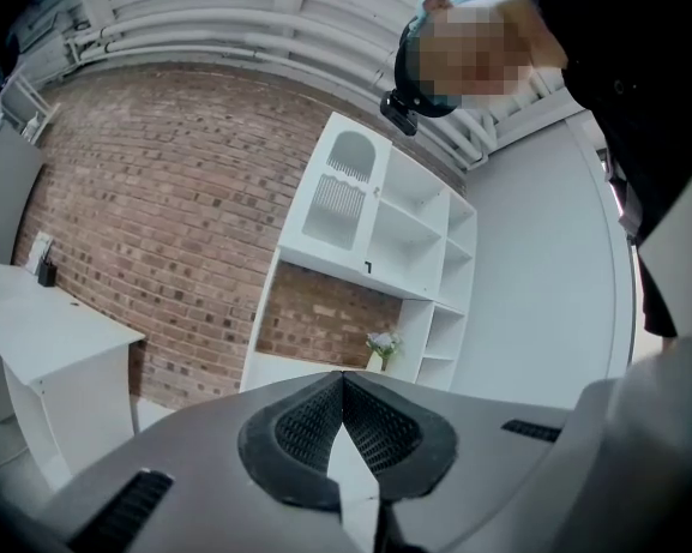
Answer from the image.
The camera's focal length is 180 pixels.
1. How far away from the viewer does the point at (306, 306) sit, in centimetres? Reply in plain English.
Seen from the camera, the point at (306, 306) lies at a depth of 86.1 centimetres.
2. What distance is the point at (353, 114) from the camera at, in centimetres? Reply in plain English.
In this image, the depth of the point at (353, 114) is roughly 105.4 centimetres.
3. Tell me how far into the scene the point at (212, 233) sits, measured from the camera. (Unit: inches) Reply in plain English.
Seen from the camera, the point at (212, 233) lies at a depth of 28.2 inches.
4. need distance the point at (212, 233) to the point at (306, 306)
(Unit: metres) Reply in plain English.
The point at (212, 233) and the point at (306, 306) sit about 0.569 metres from each other.
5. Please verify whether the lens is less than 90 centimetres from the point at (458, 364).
no
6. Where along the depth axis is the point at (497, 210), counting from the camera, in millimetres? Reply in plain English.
Seen from the camera, the point at (497, 210) lies at a depth of 1154 millimetres.
